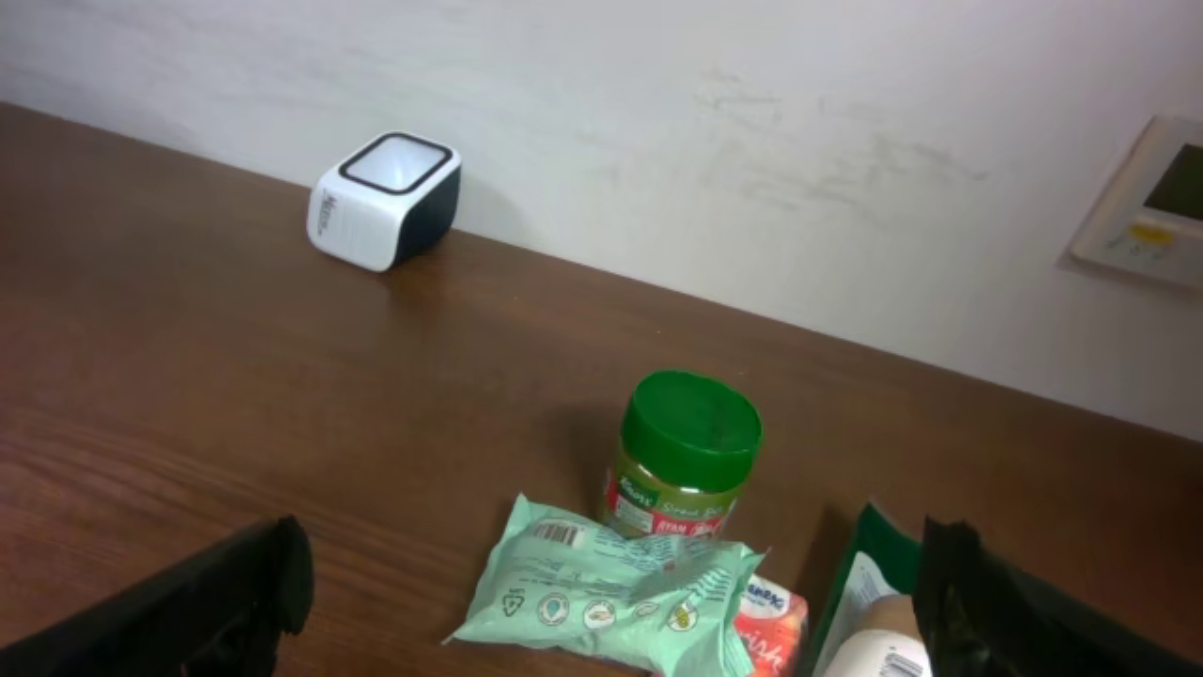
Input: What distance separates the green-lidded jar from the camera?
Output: Approx. 28.3cm
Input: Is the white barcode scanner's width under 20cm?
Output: Yes
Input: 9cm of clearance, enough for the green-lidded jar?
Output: Yes
